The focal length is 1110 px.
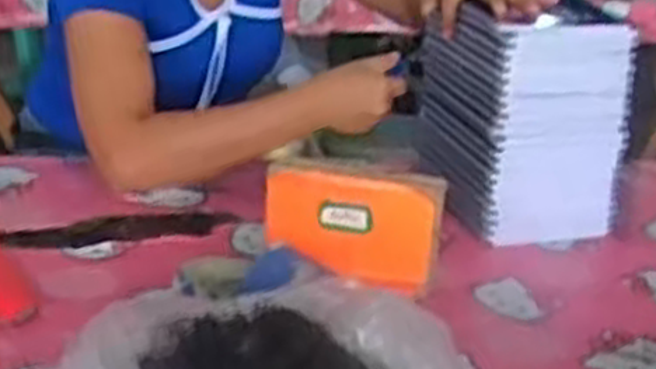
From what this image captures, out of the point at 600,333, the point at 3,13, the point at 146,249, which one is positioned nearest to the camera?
the point at 600,333

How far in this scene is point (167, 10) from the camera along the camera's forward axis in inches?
53.68

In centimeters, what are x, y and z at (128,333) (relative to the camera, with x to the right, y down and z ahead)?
(-13.8, 10.4, 78.5)

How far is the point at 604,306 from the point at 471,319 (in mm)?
144

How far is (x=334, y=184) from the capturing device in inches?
40.99

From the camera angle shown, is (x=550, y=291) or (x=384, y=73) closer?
(x=550, y=291)

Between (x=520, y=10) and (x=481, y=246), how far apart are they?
9.97 inches

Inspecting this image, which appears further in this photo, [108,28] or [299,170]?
[108,28]

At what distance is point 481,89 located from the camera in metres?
1.159

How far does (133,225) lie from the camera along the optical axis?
1.174 meters

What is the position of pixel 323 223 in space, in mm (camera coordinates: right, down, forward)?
(-4, 37, 1049)

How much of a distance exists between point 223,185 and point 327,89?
15.9 cm

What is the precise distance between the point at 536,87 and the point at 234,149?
0.344m

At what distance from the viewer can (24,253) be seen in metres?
1.099

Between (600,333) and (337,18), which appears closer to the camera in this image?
(600,333)

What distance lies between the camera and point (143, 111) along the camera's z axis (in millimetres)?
1250

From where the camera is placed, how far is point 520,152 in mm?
1140

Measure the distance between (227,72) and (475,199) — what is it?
0.423m

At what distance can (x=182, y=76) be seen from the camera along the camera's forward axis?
1.413 m

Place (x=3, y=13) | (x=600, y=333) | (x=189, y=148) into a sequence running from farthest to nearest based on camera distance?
(x=3, y=13) → (x=189, y=148) → (x=600, y=333)

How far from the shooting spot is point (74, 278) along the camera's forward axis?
1068mm

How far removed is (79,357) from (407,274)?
1.258 feet

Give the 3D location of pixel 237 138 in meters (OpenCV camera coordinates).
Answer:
(-0.098, -0.051, 1.243)
